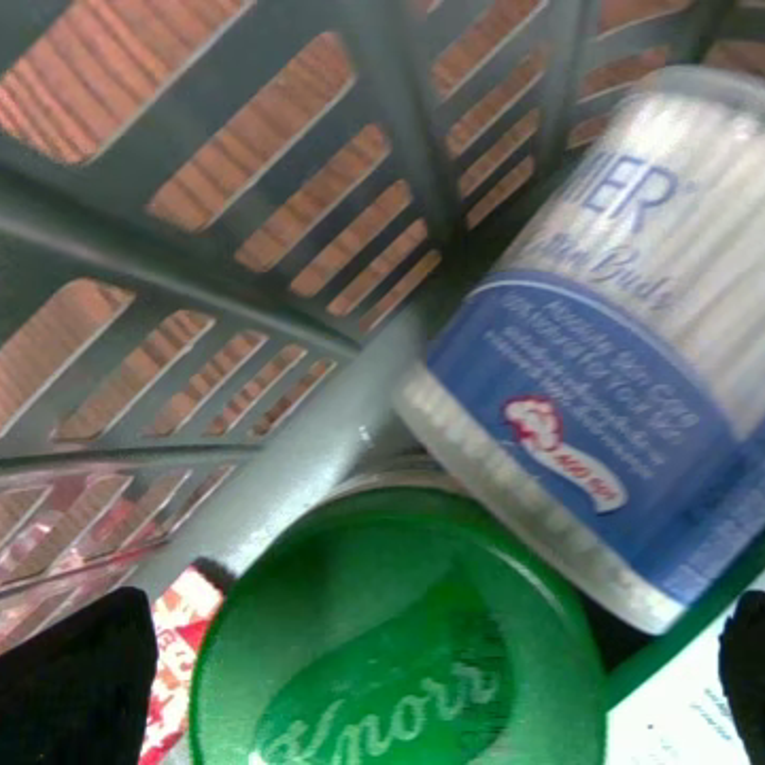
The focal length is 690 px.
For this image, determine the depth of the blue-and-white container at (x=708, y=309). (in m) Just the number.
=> 0.112
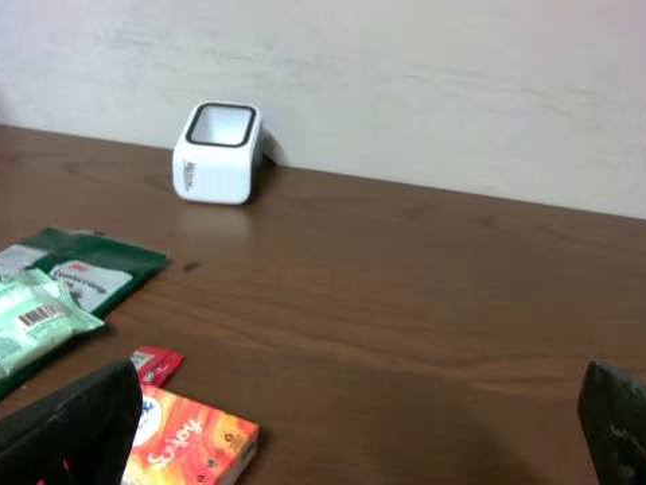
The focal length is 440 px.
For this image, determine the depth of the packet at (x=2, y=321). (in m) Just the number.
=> 0.277
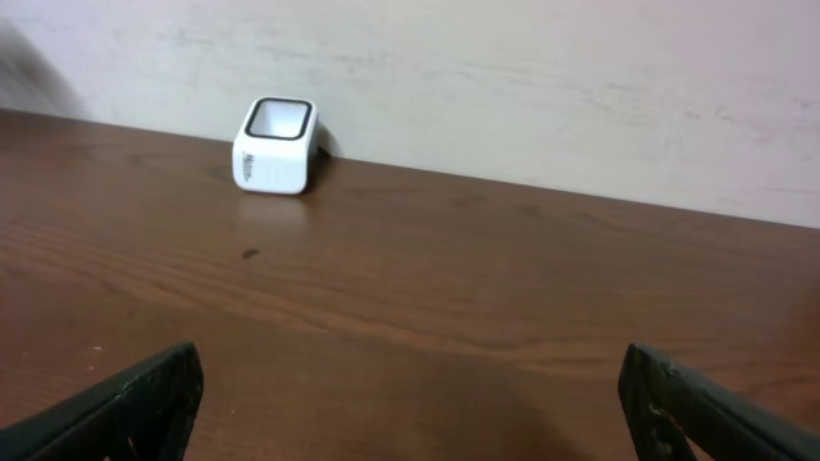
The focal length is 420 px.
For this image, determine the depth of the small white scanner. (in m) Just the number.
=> 0.483
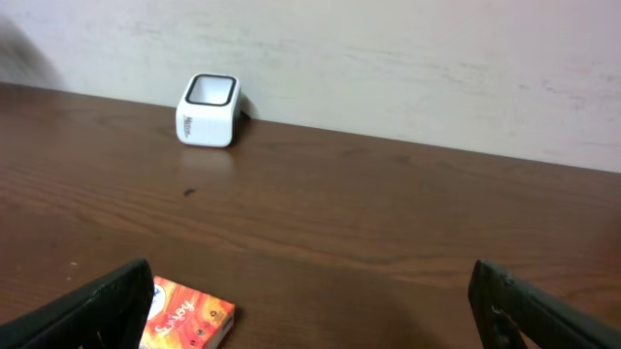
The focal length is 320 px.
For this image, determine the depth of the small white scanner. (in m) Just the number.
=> 0.483
